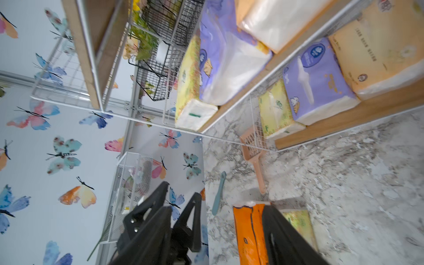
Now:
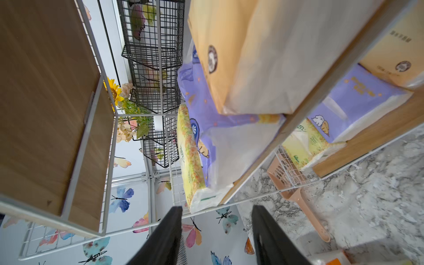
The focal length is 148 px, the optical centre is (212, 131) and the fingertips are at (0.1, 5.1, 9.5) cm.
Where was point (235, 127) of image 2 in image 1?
[242, 41]
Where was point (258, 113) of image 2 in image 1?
[258, 38]
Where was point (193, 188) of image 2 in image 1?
[189, 98]
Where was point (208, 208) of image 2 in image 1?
[189, 129]
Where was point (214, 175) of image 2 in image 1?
[211, 86]
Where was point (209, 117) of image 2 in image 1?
[228, 26]
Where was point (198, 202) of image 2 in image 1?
[186, 115]
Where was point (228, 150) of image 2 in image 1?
[228, 62]
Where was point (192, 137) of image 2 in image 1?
[198, 64]
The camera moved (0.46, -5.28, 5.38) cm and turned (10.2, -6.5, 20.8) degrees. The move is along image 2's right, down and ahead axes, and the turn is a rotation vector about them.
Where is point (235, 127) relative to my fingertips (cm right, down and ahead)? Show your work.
Same point in image 1: (242, 41)
Lens distortion: small, but non-square pixels can throw off triangulation
Depth by eye ≈ 7.9 cm
Right of the camera = (x - centre x) · depth / focal length = (235 - 212) · 7.9 / 148 = 1.2 cm
Down from the camera = (y - centre y) · depth / focal length = (127 - 131) · 7.9 / 148 = -0.2 cm
From the fingertips = (right, down, depth) - fingertips = (1.2, -0.2, 7.9) - (0.1, 5.1, 9.5) = (1.1, -5.3, -1.6) cm
Between the fingers? no
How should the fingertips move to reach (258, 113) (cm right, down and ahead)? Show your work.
Same point in image 1: (258, 38)
Lens distortion: small, but non-square pixels can throw off triangulation
Depth by eye ≈ 7.7 cm
Right of the camera = (x - centre x) · depth / focal length = (258 - 212) · 7.7 / 148 = 2.4 cm
Down from the camera = (y - centre y) · depth / focal length = (113 - 131) · 7.7 / 148 = -0.9 cm
From the fingertips = (right, down, depth) - fingertips = (2.4, -0.9, 7.7) - (0.1, 5.1, 9.5) = (2.3, -6.0, -1.8) cm
Between the fingers? no
